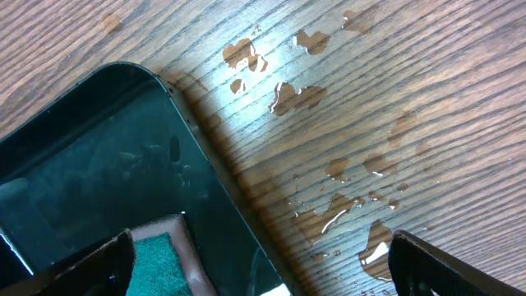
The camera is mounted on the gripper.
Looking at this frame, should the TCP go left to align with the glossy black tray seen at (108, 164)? Yes.
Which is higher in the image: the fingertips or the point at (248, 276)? The fingertips.
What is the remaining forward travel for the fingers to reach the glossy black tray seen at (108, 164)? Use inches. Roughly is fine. About 3 inches.
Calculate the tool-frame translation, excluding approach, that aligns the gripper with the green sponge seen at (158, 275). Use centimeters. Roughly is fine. Left by 6 centimeters / down by 6 centimeters.
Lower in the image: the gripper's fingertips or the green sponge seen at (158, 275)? The green sponge seen at (158, 275).
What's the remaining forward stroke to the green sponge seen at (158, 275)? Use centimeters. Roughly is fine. About 4 centimeters.
